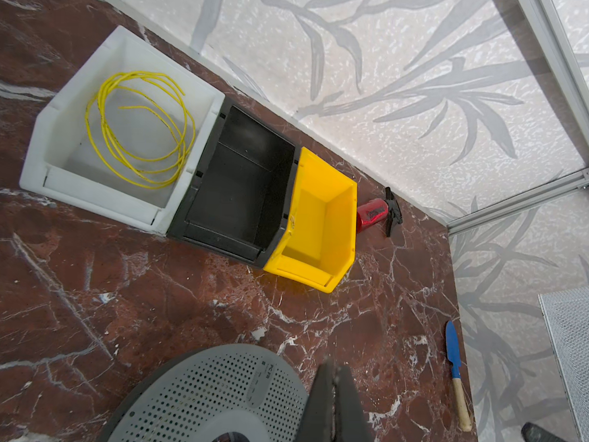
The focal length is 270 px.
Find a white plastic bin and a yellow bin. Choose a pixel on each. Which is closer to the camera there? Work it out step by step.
White plastic bin: at (65, 173), depth ≈ 25.5 cm
Yellow bin: at (315, 249), depth ≈ 47.5 cm
Depths: 25.5 < 47.5
Closer: white plastic bin
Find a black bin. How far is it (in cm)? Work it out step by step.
Location: (232, 213)
Edges: (217, 252), (270, 129)
Span in pixels = √((270 − 217)² + (252 − 129)²) = 134 px
Physical span ≈ 18.3 cm
Distance = focal length × physical span ÷ span in pixels = 270 × 18.3 ÷ 134 = 36.9 cm
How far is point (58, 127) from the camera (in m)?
0.245
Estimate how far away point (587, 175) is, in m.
0.644
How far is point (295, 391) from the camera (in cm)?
30.6
